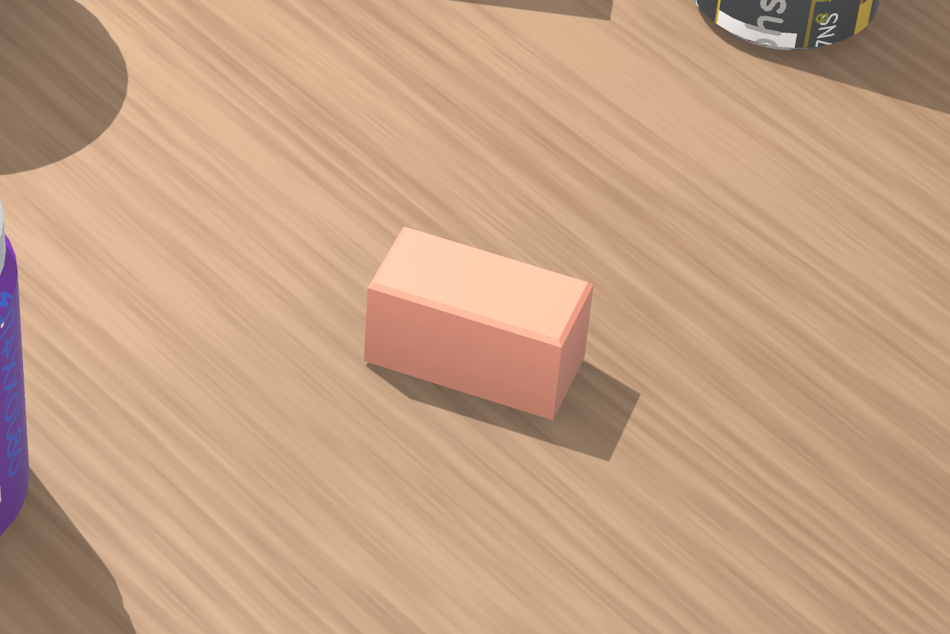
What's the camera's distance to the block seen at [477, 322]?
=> In this image, the depth of the block seen at [477, 322] is roughly 828 millimetres.
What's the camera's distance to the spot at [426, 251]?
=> In this image, the depth of the spot at [426, 251] is roughly 844 millimetres.
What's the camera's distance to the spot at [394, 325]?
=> In this image, the depth of the spot at [394, 325] is roughly 840 millimetres.
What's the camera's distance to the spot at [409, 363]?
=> In this image, the depth of the spot at [409, 363] is roughly 848 millimetres.
